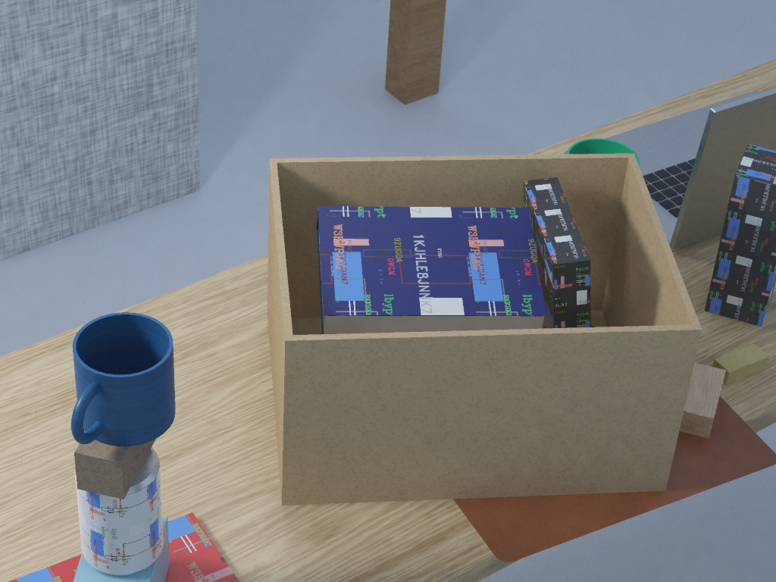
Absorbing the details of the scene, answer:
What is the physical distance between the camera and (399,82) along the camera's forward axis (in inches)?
141.50

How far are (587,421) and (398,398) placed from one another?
0.20 meters

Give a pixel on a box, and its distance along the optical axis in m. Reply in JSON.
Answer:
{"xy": [747, 242], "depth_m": 1.895}

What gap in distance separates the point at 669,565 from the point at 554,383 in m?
1.08

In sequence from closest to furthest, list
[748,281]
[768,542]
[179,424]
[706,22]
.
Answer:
[179,424], [748,281], [768,542], [706,22]

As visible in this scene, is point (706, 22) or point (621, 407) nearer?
point (621, 407)

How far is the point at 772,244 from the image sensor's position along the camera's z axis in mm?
1884

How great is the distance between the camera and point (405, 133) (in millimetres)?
3528

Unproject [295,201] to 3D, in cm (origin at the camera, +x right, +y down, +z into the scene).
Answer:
(-10.0, -9.7, 181.4)

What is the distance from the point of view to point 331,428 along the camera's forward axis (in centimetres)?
163.0

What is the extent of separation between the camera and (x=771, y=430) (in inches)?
112.97

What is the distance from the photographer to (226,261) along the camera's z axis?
124.19 inches

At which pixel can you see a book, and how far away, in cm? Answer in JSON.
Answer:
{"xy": [427, 270], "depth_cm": 168.7}

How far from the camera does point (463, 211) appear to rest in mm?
1748

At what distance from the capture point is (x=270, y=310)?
184.9 cm

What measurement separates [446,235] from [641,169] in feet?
1.77

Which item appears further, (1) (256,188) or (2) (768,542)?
(1) (256,188)

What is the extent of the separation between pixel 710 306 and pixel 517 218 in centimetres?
34.1

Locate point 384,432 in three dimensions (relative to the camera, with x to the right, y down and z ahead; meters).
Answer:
(-0.003, 0.139, 1.640)
